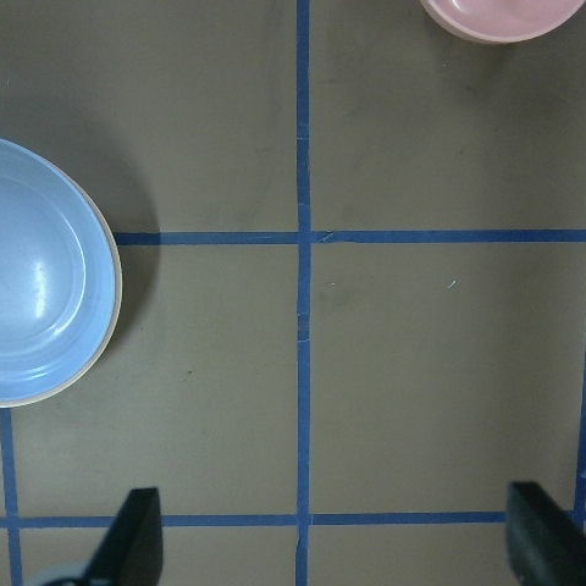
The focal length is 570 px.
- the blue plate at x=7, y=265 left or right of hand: Left.
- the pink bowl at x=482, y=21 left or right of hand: Right.
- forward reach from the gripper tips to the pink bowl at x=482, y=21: 291 mm.
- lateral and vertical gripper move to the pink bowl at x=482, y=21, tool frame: Right by 131 mm, up by 234 mm.
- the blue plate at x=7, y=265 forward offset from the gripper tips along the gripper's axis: 292 mm.
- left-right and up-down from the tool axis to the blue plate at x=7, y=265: Left by 236 mm, up by 51 mm.
